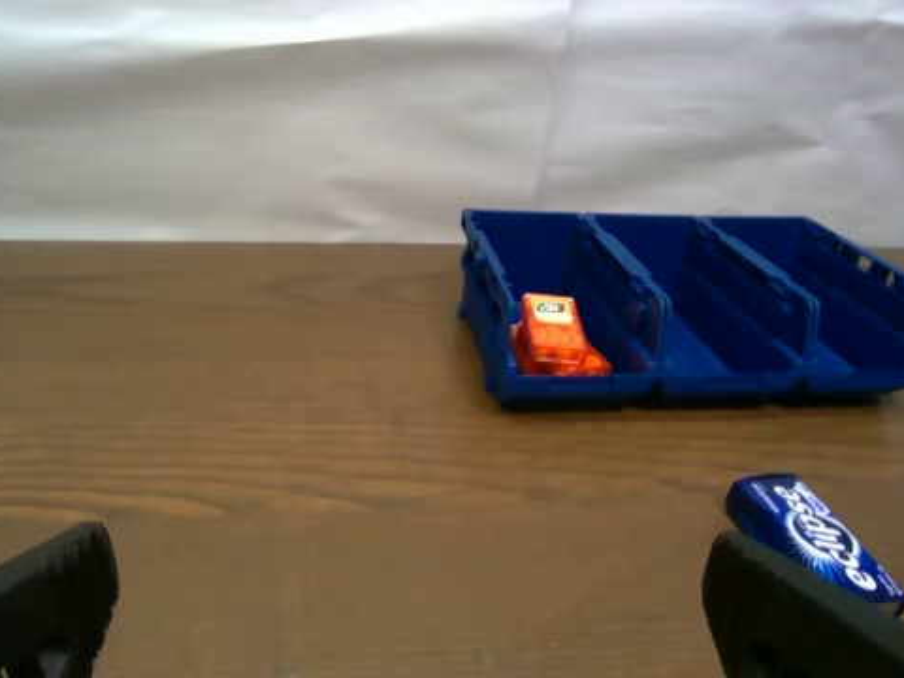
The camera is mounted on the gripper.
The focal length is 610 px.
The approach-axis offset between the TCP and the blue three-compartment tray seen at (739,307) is 34.8 centimetres.
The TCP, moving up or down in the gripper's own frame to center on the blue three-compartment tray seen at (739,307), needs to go 10.1 centimetres down.
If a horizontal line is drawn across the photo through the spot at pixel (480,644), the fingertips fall above it.
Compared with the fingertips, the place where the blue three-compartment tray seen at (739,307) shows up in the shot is higher.
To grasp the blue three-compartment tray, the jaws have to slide right.
